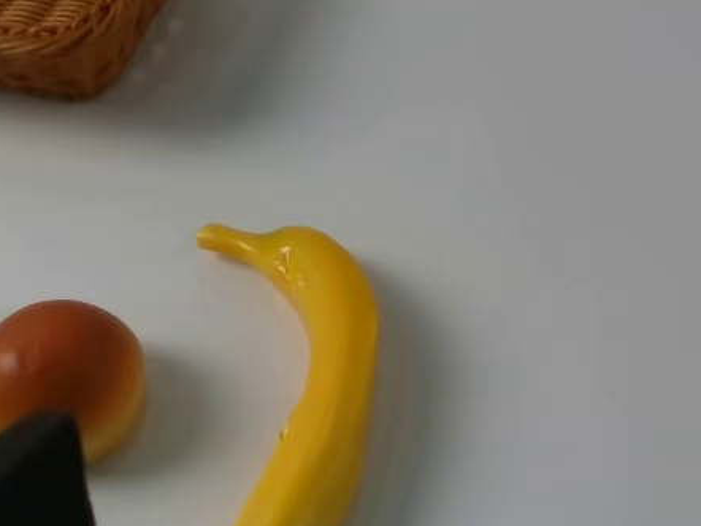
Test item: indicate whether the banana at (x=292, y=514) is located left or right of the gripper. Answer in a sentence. To grasp the banana at (x=292, y=514), the jaws have to slide left.
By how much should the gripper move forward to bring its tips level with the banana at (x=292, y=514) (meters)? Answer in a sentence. The approach-axis offset between the TCP and the banana at (x=292, y=514) is 0.173 meters.
